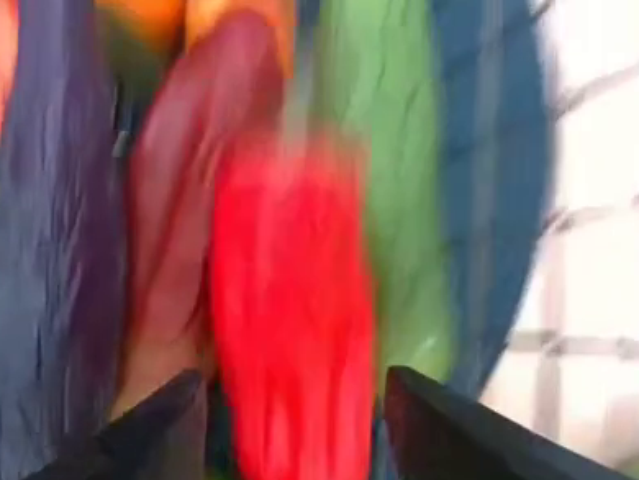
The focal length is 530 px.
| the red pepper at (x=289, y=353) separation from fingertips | 0.9 cm |
